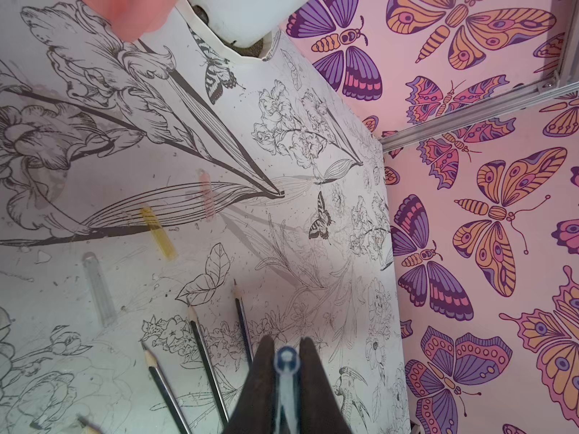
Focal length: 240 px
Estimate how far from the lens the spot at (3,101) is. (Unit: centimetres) Estimated at 15.2 centimetres.
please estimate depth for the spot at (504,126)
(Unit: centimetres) Looks like 61.6 centimetres.
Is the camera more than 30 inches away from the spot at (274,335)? no
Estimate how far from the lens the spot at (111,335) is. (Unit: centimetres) 17.8 centimetres, roughly.
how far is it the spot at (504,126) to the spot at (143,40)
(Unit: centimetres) 78.9 centimetres or so.
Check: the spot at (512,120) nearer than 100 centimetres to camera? yes
